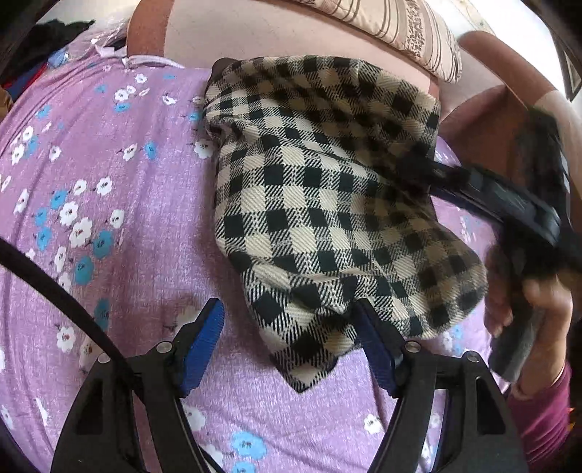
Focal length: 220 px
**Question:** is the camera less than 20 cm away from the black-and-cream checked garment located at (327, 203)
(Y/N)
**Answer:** Y.

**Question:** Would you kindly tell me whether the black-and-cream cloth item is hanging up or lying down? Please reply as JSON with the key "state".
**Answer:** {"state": "lying down"}

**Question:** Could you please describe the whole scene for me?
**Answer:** A black-and-cream checked piece of fabric lies on a purple sheet printed with small white and blue shapes. Black gripper fingers reach in from the bottom, and a hand with another black device is at the right. Brown padded surfaces and a patterned cushion-like item are at the top.

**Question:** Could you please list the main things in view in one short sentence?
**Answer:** A checked cloth item, a purple patterned sheet, a person's hand and some black gripper parts are in view.

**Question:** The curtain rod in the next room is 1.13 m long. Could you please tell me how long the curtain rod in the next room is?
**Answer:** 1.13 m

